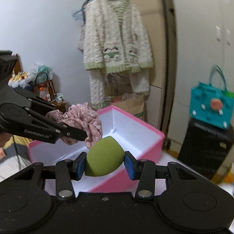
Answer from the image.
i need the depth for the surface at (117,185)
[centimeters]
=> roughly 24.2 cm
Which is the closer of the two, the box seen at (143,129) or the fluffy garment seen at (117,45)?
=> the box
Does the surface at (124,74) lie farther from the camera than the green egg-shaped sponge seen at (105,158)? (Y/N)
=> Y
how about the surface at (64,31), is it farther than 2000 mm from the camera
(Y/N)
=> N
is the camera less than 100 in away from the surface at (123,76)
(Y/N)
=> Y
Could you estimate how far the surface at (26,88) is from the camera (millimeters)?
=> roughly 986 mm
